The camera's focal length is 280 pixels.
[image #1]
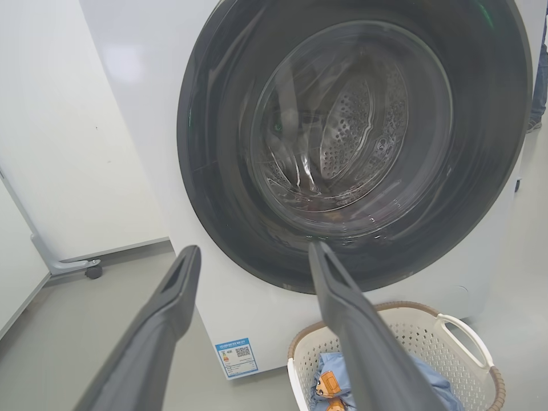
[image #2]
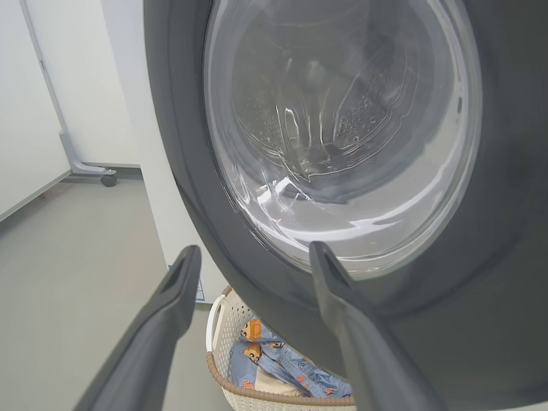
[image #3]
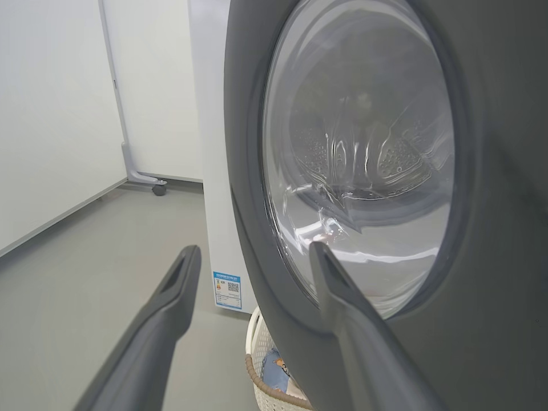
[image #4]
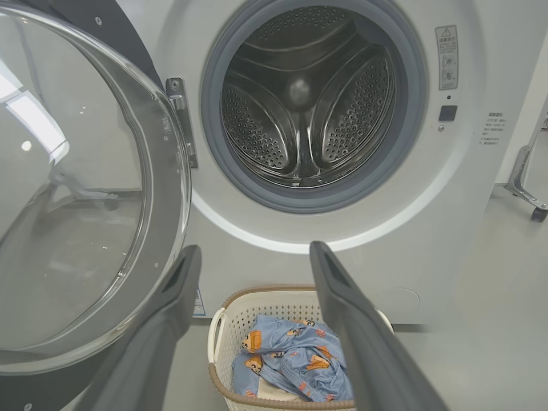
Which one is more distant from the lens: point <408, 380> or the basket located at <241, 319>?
the basket located at <241, 319>
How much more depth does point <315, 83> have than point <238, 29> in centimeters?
35.3 cm
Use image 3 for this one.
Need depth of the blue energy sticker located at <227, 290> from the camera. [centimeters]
65.0 cm
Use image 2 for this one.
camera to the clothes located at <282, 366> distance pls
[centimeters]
49.0 cm
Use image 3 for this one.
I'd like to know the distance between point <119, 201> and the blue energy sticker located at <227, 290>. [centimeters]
84.0 cm
